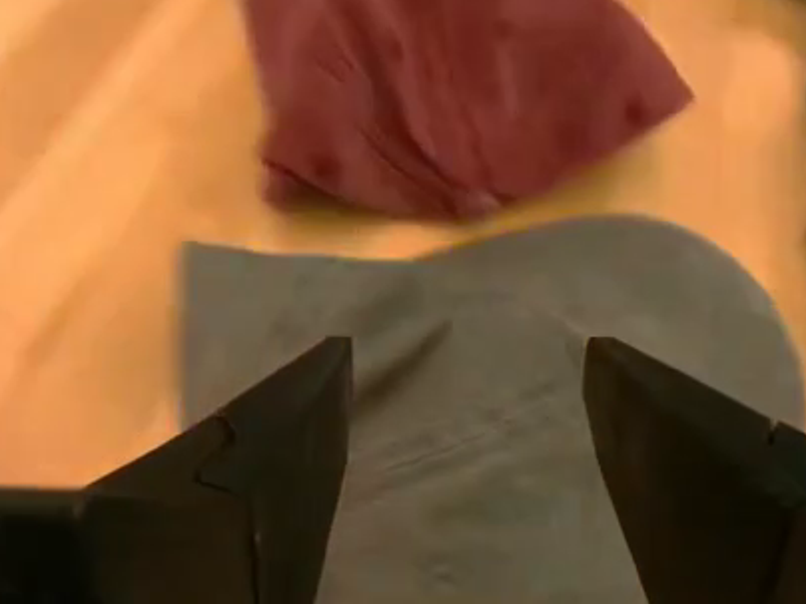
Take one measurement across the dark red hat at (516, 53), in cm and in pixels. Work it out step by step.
Physical size ≈ 18.3 cm
Edges: (256, 53), (663, 53)
Apparent size = 663 - 256 = 407 px
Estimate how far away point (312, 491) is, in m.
0.087
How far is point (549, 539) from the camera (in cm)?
21.9
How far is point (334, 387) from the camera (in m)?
0.092
